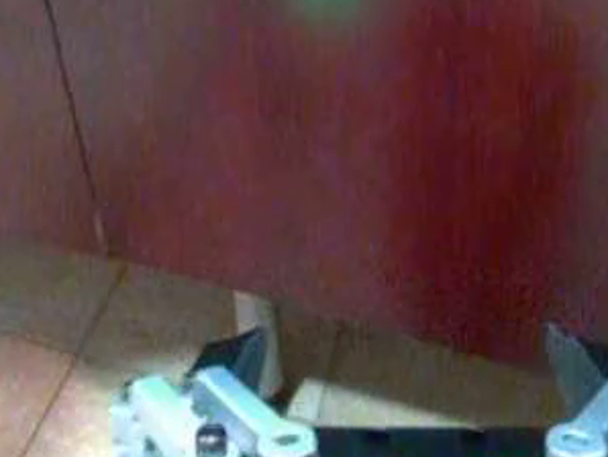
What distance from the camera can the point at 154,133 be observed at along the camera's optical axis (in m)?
0.550

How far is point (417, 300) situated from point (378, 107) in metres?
0.144

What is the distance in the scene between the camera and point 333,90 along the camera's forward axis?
0.470 m

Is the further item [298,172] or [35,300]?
[35,300]

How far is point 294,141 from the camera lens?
1.662 feet

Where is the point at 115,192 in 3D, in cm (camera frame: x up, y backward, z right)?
(2.5, -60.2, -16.3)

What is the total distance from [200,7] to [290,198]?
136 millimetres

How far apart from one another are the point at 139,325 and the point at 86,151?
31.0 centimetres

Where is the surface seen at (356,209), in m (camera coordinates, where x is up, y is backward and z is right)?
(0.012, -0.521, 0.042)

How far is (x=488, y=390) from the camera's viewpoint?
0.771 meters

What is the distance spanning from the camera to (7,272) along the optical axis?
36.59 inches

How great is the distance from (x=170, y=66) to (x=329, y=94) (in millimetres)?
125

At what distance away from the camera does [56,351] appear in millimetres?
852

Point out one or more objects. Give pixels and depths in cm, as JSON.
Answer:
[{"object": "red-brown cabinet panel", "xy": [533, 86], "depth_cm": 41.7}]

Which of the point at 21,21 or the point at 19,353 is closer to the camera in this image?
the point at 21,21

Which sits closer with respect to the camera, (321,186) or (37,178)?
(321,186)

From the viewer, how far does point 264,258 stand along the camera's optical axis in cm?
58.4

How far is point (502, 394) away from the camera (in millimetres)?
765
